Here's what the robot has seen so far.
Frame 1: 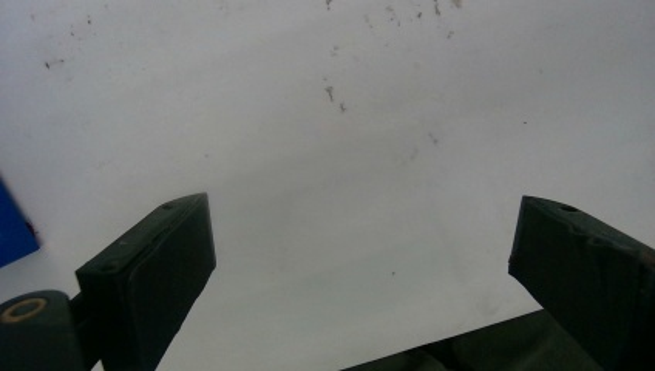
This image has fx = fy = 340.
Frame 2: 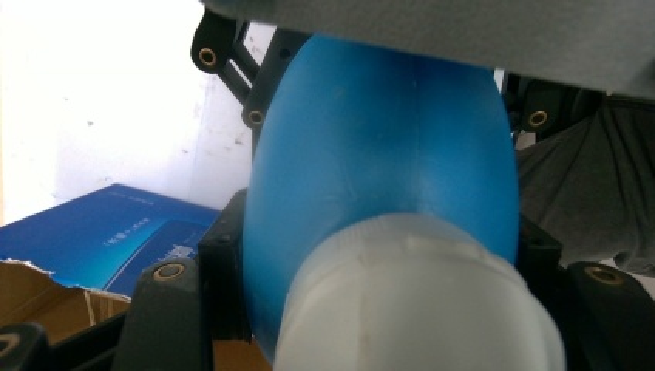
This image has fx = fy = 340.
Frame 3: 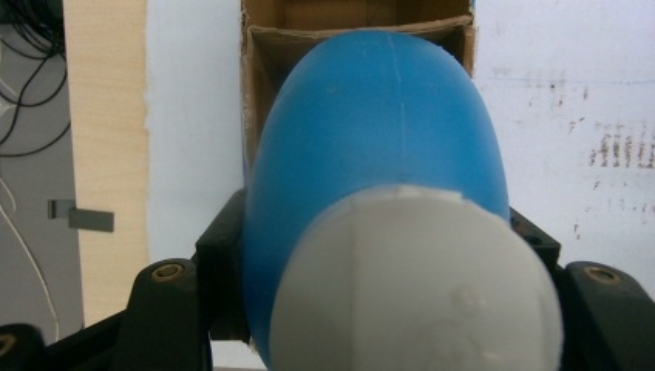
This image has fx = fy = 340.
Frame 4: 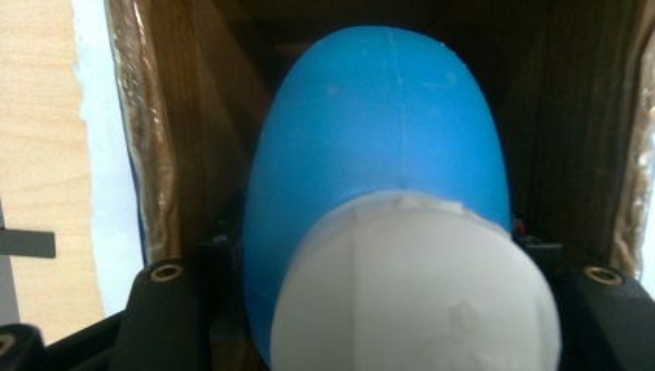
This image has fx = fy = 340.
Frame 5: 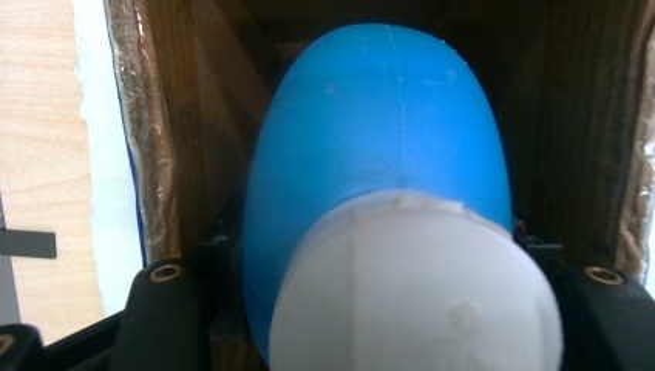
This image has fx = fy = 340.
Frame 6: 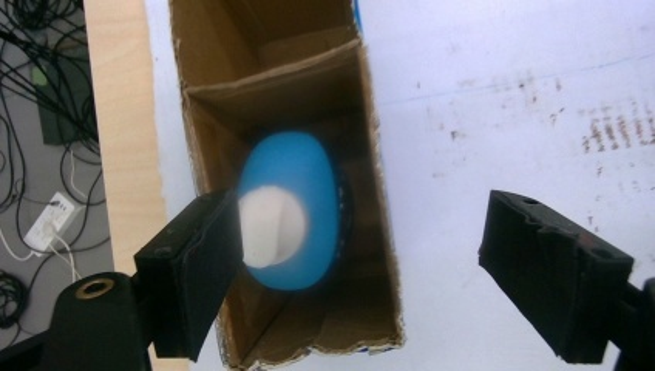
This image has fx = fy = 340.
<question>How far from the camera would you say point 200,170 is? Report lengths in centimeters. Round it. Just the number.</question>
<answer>18</answer>
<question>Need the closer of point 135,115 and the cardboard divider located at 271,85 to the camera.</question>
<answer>cardboard divider located at 271,85</answer>
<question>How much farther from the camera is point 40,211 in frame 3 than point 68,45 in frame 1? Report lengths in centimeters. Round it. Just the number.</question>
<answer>84</answer>
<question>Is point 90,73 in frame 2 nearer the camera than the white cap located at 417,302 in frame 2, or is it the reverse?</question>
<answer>white cap located at 417,302 in frame 2</answer>
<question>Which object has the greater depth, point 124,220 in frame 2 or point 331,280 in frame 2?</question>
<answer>point 124,220 in frame 2</answer>
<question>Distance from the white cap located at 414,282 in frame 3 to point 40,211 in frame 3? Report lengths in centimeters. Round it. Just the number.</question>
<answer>129</answer>
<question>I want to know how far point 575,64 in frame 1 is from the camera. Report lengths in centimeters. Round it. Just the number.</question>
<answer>17</answer>
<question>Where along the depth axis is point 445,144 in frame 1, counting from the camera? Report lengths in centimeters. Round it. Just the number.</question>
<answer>18</answer>
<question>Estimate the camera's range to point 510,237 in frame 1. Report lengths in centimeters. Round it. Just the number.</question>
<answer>19</answer>
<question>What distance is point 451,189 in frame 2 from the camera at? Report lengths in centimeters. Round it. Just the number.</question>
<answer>8</answer>
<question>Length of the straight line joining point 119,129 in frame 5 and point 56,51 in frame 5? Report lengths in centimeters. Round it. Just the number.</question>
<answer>7</answer>
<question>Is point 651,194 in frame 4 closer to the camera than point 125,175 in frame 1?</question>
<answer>Yes.</answer>
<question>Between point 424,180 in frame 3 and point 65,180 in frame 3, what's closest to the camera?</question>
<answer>point 424,180 in frame 3</answer>
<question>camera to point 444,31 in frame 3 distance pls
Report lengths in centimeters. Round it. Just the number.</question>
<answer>14</answer>
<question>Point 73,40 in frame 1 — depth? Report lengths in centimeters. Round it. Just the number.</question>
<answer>17</answer>
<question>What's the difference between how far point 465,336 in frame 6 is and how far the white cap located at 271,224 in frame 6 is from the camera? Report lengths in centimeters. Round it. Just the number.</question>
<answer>19</answer>
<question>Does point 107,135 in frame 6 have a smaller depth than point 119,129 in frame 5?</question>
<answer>No.</answer>
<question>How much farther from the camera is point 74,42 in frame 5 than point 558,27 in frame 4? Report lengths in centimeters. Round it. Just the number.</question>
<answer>15</answer>
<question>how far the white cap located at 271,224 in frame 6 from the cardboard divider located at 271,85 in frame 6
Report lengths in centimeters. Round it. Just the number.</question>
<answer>10</answer>
